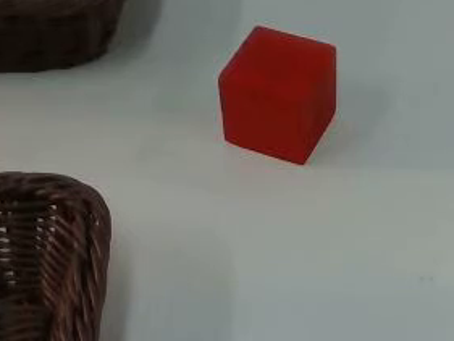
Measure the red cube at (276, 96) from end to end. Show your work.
Real size ~ 6.6 cm
Endpoints: (260, 152), (294, 34)
Apparent size = sqrt((294 - 260)**2 + (152 - 34)**2) = 123 px
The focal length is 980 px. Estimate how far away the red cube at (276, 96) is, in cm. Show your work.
Depth = focal length * real size / apparent size = 980 * 6.6 / 123 = 52.6 cm
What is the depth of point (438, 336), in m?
0.463
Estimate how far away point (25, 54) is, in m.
0.583
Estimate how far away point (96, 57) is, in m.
0.598
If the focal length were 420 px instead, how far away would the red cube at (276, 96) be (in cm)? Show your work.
Depth = focal length * real size / apparent size = 420 * 6.6 / 123 = 22.5 cm
